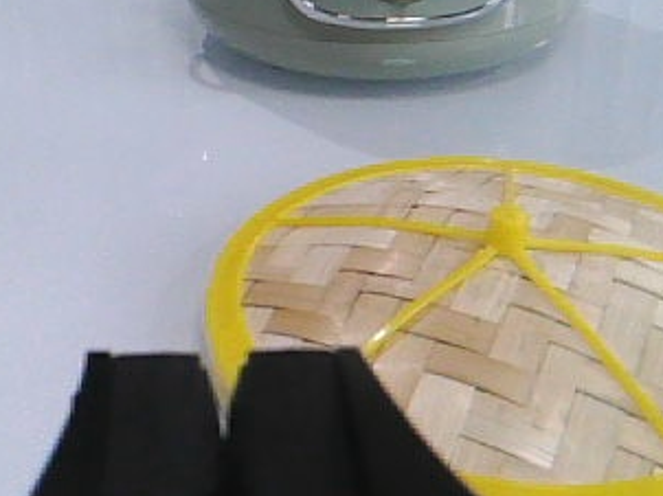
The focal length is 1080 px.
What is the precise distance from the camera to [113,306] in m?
0.434

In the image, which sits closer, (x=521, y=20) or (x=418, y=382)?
(x=418, y=382)

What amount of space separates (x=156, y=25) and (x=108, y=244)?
0.269 metres

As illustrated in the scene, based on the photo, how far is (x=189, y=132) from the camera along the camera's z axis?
0.565 m

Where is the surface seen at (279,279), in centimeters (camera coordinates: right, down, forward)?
(-1.9, 1.2, 40.8)

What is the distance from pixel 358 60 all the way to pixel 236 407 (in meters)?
0.485

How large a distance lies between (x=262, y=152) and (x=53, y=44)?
0.202 metres

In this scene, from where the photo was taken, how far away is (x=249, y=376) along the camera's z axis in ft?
0.369

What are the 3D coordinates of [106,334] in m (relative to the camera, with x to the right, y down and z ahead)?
(-0.087, 0.034, 0.419)

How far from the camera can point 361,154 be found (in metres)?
0.546

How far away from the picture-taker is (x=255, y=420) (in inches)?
4.11

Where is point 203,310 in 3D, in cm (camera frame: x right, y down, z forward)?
(-5.1, 2.5, 43.3)

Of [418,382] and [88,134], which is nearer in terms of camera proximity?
[418,382]

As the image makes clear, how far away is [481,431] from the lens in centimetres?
34.3

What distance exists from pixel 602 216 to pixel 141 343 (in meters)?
0.186

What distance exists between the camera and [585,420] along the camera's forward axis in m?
0.347

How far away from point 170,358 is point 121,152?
0.443 m

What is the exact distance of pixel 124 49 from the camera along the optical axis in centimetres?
66.1

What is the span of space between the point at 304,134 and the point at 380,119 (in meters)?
0.045

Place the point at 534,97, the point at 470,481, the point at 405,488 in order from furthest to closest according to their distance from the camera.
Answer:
the point at 534,97
the point at 470,481
the point at 405,488

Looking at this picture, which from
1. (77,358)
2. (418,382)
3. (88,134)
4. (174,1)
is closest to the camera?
(418,382)

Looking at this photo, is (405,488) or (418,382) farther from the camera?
(418,382)

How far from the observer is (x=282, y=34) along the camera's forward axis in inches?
22.80
